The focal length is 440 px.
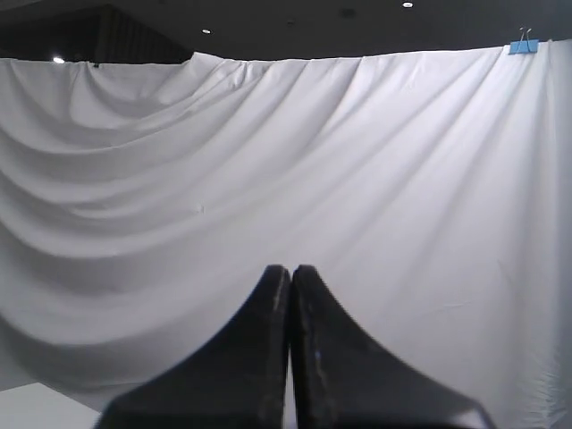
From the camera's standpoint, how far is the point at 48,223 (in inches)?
46.77

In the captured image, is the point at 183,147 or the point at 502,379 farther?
the point at 183,147

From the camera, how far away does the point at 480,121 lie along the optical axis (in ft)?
2.842

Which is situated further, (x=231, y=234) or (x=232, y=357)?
(x=231, y=234)

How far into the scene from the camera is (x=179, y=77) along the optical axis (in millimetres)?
1095

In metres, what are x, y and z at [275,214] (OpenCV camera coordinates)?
(-0.021, 0.040, 0.988)

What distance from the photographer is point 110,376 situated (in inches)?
44.32

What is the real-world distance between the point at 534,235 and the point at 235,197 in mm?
616

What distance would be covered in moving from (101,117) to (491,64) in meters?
0.945

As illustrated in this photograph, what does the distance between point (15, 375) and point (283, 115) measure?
0.991 metres

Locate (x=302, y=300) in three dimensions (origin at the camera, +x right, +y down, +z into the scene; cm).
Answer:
(0.4, 2.2, 9.5)

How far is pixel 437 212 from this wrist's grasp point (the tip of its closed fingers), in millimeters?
826

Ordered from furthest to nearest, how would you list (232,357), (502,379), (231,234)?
(231,234) → (502,379) → (232,357)

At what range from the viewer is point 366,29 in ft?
7.421

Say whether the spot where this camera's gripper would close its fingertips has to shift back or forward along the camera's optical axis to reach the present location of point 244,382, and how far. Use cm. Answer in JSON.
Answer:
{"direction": "back", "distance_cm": 5.9}

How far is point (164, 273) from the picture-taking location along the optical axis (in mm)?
1076

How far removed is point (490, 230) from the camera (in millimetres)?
860

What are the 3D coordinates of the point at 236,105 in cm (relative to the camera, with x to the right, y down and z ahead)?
(-11.3, -21.4, 102.3)

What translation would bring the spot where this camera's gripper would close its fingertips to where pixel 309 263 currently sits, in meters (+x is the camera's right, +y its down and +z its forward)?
(0.053, 0.112, 0.846)

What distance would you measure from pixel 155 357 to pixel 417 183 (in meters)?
0.741

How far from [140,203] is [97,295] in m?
0.268

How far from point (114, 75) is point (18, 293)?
0.643 metres

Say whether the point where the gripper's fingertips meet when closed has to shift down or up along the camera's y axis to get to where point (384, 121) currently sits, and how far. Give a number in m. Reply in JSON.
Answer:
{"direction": "up", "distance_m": 0.191}

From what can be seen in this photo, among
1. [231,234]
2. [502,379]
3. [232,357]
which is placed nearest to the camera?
[232,357]

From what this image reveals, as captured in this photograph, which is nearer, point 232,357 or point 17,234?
point 232,357

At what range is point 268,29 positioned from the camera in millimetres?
2484

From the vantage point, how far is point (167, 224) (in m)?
1.077
